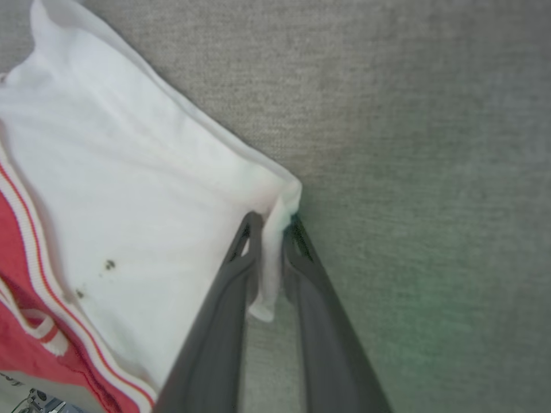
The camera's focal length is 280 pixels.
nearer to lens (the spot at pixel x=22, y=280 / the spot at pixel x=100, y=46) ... The spot at pixel x=100, y=46.
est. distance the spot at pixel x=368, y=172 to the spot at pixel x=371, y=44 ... 36 millimetres.
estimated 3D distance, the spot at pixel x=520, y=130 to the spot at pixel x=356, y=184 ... 45 millimetres.
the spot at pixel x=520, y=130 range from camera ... 75 millimetres.
